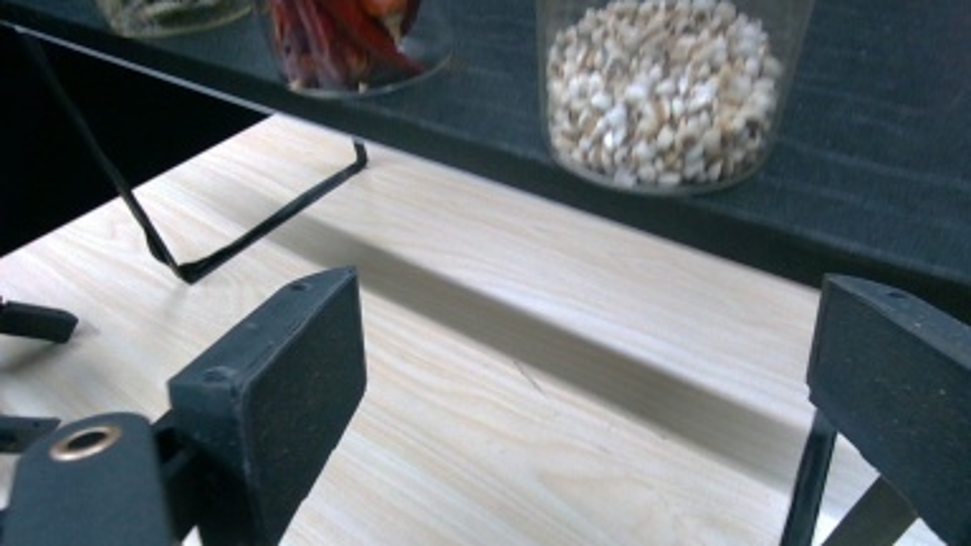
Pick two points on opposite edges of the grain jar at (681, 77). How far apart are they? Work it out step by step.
True size ≈ 6.1 cm
Opposite edges: (539, 77), (792, 77)
Apparent size = 792 − 539 = 253 px
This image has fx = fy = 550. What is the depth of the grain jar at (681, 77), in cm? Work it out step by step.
Depth = focal length × true size ÷ apparent size = 550 × 6.1 ÷ 253 = 13.3 cm
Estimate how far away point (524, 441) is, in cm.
32.4
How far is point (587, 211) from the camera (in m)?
0.151
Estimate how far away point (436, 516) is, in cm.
29.4
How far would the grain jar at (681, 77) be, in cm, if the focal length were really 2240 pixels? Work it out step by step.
Depth = focal length × true size ÷ apparent size = 2240 × 6.1 ÷ 253 = 54.0 cm
